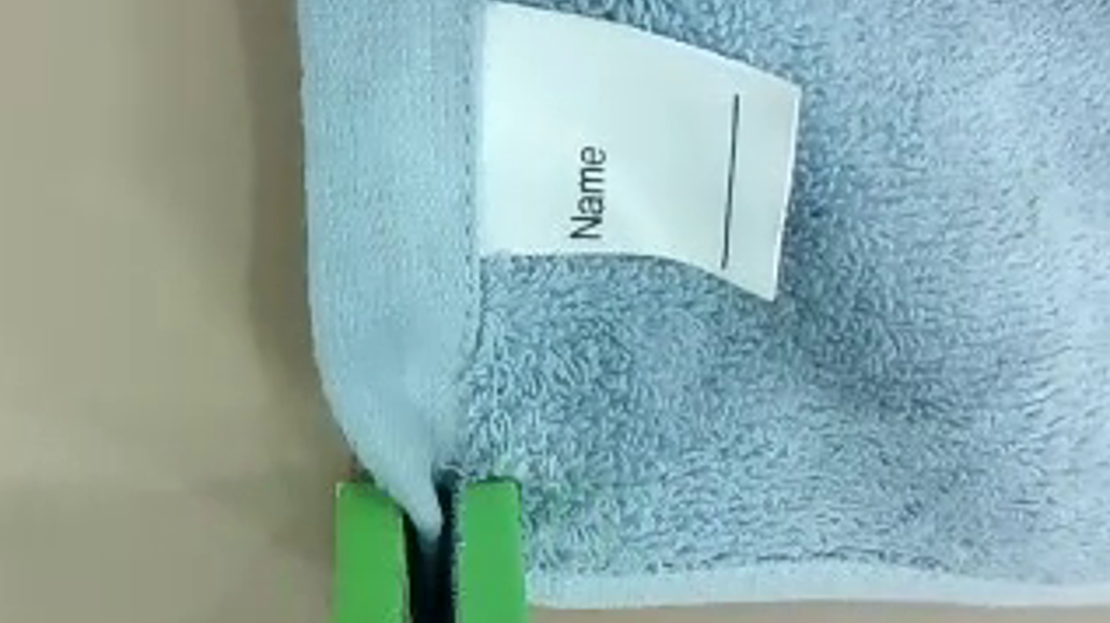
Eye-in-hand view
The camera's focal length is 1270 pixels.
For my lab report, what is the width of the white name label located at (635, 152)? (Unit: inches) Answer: The white name label located at (635, 152): about 1.0 in.
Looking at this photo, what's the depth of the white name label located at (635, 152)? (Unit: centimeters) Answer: Approximately 13.7 cm.
